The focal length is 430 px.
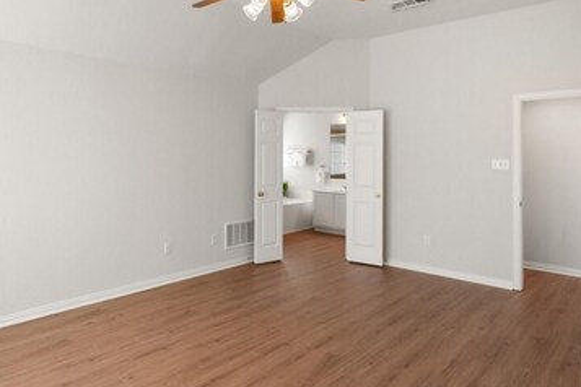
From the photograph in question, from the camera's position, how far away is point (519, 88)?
538 centimetres

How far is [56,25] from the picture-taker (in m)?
3.49

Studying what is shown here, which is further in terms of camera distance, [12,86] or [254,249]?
[254,249]

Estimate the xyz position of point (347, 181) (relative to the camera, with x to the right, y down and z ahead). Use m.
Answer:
(0.72, -0.20, 6.32)

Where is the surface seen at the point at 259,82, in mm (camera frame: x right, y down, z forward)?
(-500, -1639, 6212)

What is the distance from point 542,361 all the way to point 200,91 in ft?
14.0

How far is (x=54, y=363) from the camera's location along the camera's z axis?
3009 millimetres

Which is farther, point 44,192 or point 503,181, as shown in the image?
point 503,181

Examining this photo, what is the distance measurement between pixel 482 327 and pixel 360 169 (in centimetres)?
258

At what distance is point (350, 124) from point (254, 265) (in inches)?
94.4

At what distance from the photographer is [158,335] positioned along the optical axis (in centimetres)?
365

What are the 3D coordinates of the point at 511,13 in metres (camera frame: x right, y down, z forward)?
(2.42, -2.06, 5.33)

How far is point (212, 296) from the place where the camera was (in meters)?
4.74

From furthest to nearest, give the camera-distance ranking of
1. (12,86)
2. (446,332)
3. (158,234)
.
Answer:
1. (158,234)
2. (446,332)
3. (12,86)

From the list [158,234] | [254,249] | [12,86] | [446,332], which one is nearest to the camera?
[12,86]

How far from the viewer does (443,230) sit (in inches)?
234

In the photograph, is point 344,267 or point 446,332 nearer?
point 446,332

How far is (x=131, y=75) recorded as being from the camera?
4.51 m

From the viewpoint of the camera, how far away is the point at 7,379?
273cm

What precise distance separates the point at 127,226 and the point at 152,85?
1.67m

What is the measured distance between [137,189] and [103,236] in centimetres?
66

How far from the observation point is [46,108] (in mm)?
3733

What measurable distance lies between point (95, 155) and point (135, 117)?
26.3 inches
